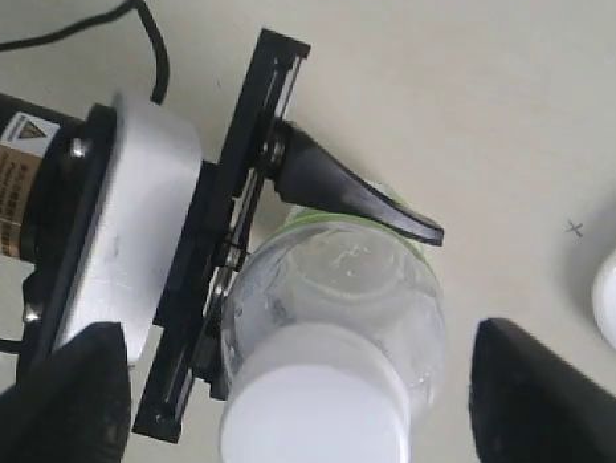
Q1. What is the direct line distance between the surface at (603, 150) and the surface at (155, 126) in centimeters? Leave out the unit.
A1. 25.6

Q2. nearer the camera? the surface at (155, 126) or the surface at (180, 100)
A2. surface at (155, 126)

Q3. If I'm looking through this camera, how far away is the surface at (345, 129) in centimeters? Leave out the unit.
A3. 36.6

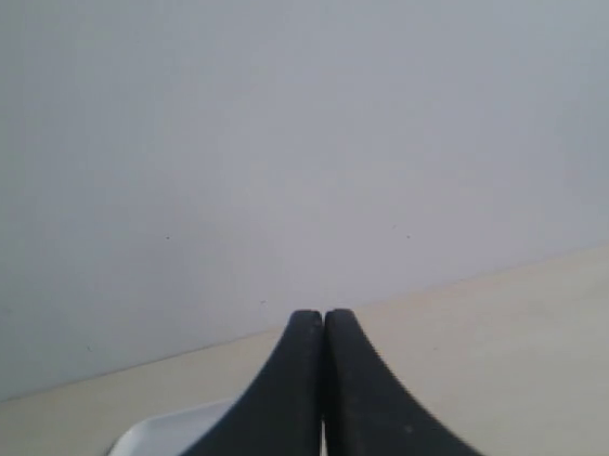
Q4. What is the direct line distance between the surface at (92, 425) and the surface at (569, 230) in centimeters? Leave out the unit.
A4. 62.0

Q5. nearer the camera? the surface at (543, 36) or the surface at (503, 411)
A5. surface at (503, 411)

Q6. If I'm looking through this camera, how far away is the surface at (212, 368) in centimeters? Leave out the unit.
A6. 68.0

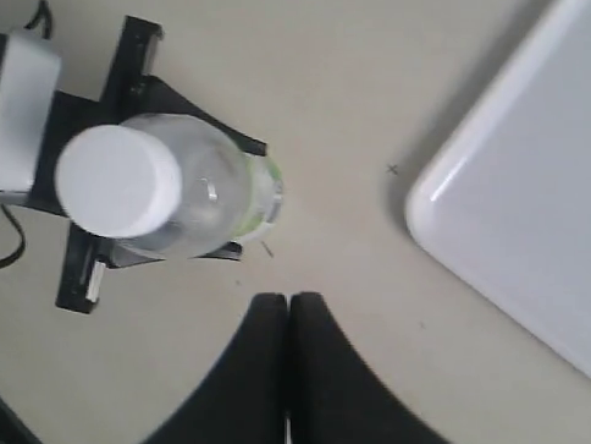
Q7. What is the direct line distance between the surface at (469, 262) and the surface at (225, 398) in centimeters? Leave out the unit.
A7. 33.9

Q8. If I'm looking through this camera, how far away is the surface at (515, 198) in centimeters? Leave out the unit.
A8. 39.6

